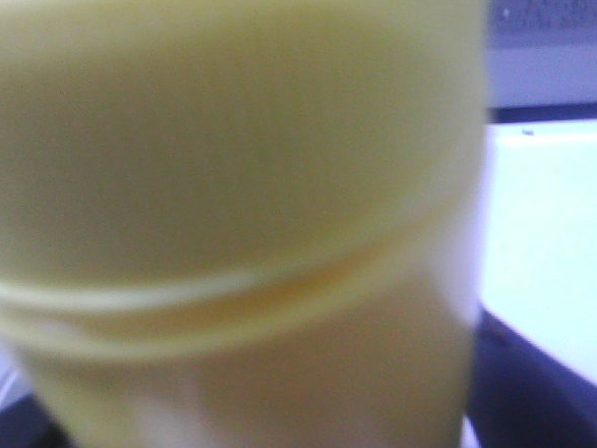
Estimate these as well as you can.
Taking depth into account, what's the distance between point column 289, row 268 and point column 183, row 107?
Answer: About 108 mm
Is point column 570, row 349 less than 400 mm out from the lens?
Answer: Yes
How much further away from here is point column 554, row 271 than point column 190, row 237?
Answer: About 92 mm
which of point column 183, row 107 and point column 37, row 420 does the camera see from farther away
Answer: Point column 183, row 107
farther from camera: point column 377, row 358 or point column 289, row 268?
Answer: Point column 289, row 268
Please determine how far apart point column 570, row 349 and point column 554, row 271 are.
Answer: About 41 mm
